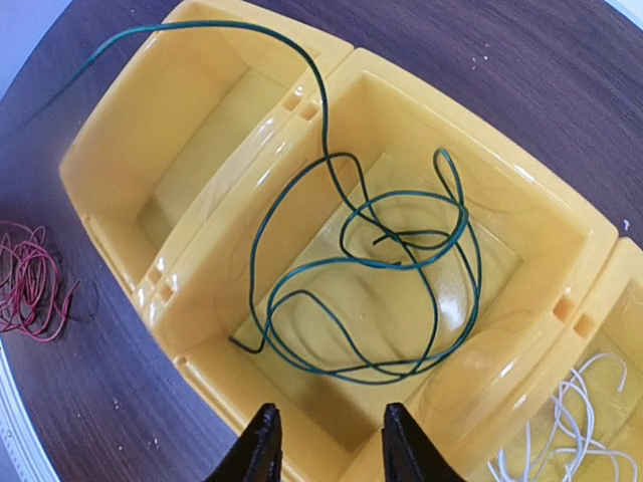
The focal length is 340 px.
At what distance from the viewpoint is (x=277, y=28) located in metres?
0.132

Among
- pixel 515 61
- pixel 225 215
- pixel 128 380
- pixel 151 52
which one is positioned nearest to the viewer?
pixel 225 215

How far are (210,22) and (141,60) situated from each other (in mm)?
45

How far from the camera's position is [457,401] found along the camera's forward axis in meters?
0.099

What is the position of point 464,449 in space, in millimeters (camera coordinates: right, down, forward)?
(43, 66, 86)

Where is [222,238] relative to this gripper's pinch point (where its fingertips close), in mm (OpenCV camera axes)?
(-39, -55, 28)

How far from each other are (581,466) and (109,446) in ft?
1.136

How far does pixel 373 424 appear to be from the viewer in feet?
0.546

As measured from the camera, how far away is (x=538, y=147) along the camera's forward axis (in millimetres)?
169

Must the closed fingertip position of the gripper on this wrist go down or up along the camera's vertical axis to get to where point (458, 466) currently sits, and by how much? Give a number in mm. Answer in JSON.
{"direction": "down", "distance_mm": 17}

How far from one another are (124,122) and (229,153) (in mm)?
74

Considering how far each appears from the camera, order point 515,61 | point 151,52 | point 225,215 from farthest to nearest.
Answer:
point 515,61 > point 151,52 > point 225,215

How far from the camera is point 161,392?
0.207 metres

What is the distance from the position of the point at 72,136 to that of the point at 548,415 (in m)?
0.465

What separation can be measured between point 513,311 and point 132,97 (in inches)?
8.80

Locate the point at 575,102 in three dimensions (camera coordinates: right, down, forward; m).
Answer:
(0.158, -0.086, 0.165)

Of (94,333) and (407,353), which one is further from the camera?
(94,333)

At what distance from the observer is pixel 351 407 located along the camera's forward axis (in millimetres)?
171

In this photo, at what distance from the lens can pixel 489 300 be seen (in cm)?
16.1

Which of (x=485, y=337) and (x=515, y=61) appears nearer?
(x=485, y=337)

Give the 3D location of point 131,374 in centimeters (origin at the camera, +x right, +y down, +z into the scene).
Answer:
(-14.9, 10.3, 21.7)

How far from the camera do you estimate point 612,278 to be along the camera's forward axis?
83 millimetres

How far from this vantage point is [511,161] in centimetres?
9.9

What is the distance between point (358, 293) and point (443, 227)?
58 millimetres

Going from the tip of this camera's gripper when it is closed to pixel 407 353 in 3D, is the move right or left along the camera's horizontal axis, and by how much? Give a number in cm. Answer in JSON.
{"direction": "right", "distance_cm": 4.1}

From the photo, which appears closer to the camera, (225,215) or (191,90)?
(225,215)

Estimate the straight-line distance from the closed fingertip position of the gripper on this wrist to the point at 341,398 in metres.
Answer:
0.088
